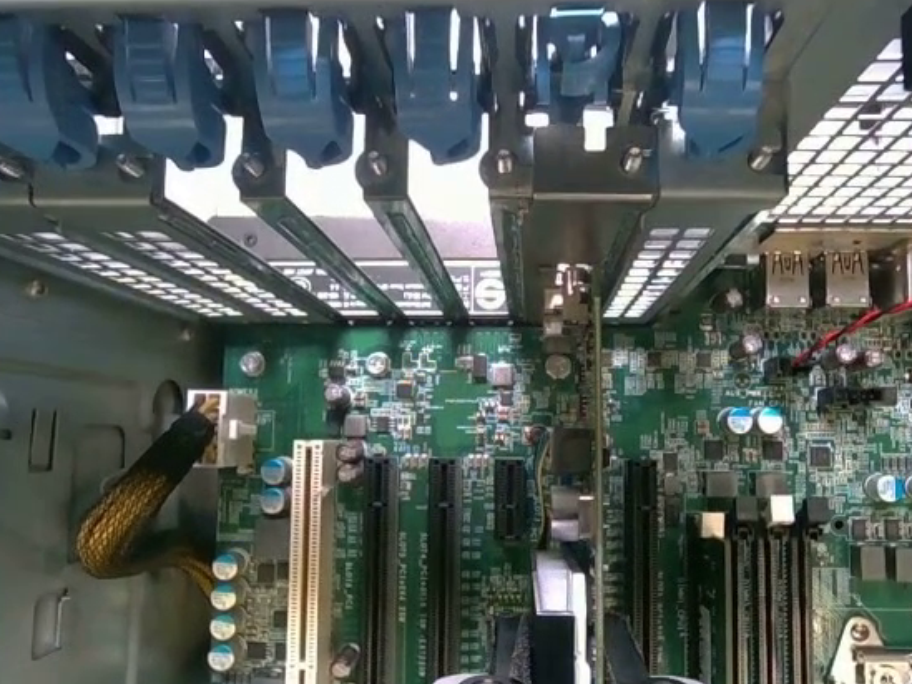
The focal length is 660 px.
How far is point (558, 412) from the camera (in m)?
0.21
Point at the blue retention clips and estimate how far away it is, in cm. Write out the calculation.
Location: (444, 83)
Edge pixels: (396, 89), (477, 82)
Span in the image = sqrt((477 - 396)**2 + (89 - 82)**2) = 81 px
Real span ~ 1.2 cm
Depth = focal length * real span / span in the image = 660 * 1.2 / 81 = 9.8 cm
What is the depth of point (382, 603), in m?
0.20
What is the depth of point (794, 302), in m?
0.20
